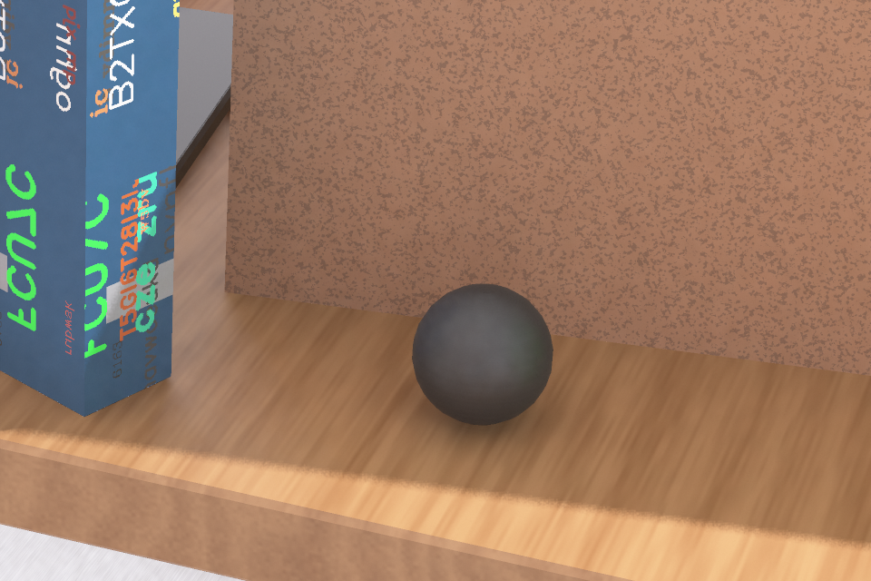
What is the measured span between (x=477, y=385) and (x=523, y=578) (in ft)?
0.22

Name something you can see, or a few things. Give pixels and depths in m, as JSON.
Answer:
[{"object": "ball", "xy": [483, 354], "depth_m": 0.878}]

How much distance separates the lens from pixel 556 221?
3.080 feet

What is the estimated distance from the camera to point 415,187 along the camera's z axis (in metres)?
0.94

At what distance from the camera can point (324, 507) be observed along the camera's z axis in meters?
0.86

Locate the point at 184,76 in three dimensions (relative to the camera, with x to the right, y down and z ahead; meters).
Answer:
(-0.093, -0.079, 1.098)

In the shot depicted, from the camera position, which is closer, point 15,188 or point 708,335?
point 15,188

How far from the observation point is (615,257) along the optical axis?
37.06 inches

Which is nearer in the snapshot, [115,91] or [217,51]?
[115,91]

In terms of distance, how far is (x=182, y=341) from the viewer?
0.94 meters

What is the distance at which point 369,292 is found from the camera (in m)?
0.96

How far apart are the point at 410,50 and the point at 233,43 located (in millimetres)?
56

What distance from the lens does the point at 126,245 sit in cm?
87.9

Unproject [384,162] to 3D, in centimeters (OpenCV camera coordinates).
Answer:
(-1.6, -4.1, 93.9)

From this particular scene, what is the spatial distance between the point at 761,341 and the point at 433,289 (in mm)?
107

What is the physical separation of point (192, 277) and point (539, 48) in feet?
0.48

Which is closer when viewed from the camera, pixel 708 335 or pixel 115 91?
pixel 115 91

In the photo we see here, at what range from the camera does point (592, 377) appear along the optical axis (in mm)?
935
